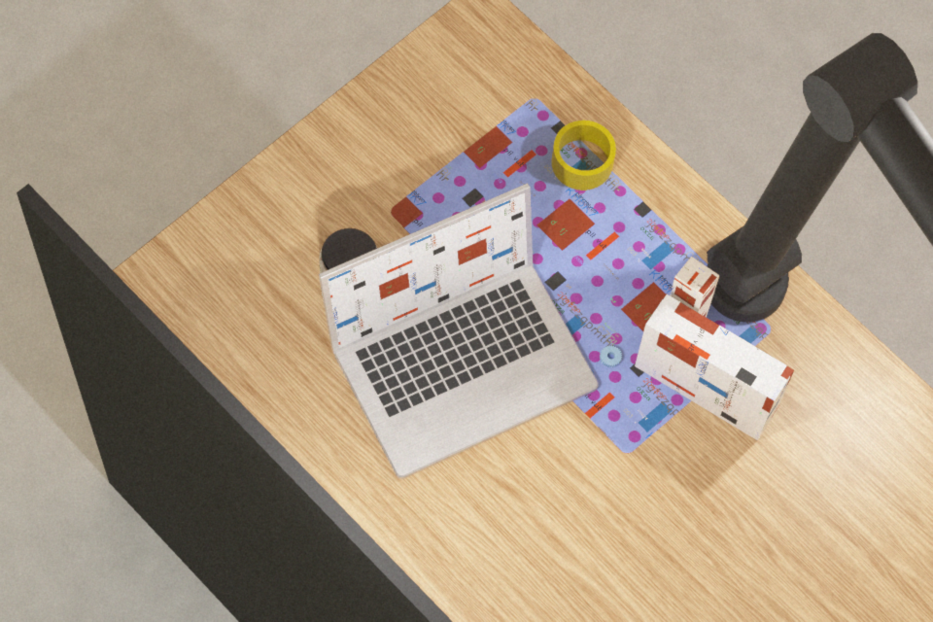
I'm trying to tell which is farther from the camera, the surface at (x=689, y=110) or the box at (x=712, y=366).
The surface at (x=689, y=110)
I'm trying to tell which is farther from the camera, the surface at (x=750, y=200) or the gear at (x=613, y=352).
The surface at (x=750, y=200)
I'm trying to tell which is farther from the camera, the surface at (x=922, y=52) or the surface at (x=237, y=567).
The surface at (x=922, y=52)
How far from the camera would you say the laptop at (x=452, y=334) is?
331 centimeters
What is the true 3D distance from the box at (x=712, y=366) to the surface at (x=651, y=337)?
10 centimeters
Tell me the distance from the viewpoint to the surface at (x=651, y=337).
319 centimeters
